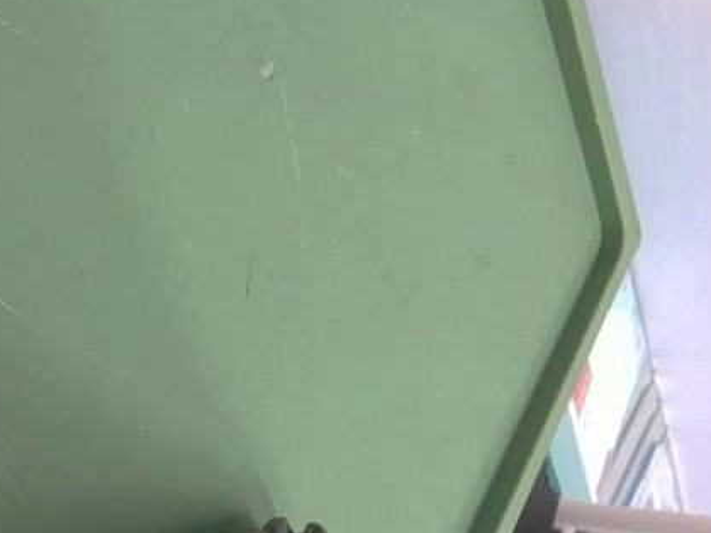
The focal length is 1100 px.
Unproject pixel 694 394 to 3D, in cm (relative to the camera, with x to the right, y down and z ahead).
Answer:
(26.7, 10.3, 88.4)

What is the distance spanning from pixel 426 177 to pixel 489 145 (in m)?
0.024

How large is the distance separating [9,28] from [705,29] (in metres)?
0.677

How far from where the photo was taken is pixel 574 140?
0.234 m

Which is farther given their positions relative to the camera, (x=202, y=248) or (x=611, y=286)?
(x=611, y=286)

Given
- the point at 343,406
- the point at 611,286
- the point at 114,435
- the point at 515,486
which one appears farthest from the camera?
the point at 611,286

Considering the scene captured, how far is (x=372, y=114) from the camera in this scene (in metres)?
0.168

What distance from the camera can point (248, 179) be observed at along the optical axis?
0.463ft

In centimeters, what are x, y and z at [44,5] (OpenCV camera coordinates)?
(-3.2, -2.6, 11.3)

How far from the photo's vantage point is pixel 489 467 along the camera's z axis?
0.644ft

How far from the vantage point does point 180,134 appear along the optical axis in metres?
0.131

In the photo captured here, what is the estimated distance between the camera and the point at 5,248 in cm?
10.7

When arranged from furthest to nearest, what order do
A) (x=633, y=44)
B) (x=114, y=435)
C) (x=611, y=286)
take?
(x=633, y=44)
(x=611, y=286)
(x=114, y=435)

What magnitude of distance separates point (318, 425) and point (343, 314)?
0.66 inches

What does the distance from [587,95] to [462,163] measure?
51 millimetres

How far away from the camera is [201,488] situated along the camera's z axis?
131mm

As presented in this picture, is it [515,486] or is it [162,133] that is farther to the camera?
[515,486]

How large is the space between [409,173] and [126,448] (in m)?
0.074

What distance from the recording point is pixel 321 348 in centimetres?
15.4

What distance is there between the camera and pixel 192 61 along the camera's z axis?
0.133 metres

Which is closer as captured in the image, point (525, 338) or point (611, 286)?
point (525, 338)

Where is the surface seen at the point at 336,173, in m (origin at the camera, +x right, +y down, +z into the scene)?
(-0.003, -0.013, 0.159)
